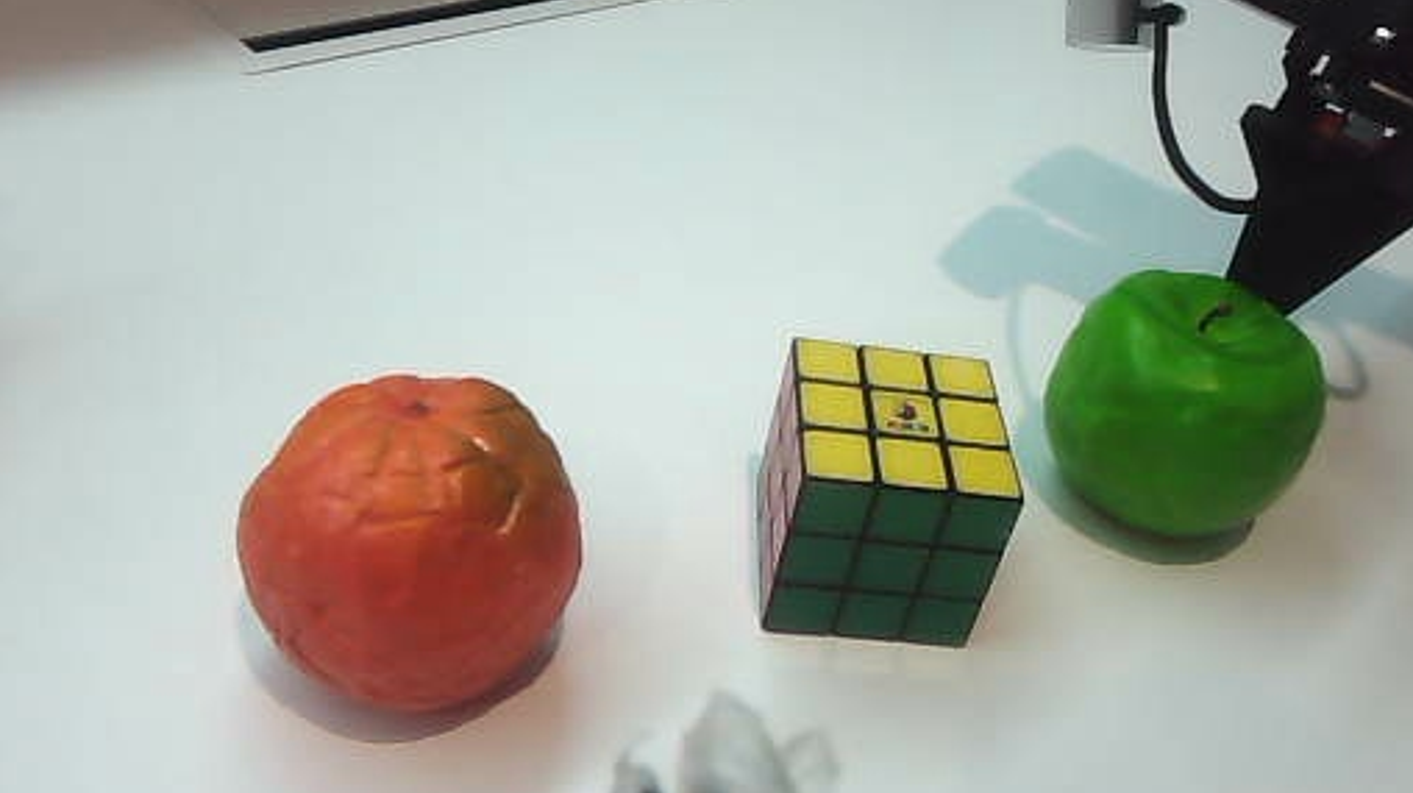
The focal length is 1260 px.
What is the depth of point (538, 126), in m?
0.524
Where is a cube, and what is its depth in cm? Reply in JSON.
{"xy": [888, 505], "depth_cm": 31.2}
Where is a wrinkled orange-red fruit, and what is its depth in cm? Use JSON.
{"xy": [413, 532], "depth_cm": 26.0}
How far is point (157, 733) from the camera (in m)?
0.283
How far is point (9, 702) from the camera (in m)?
0.282
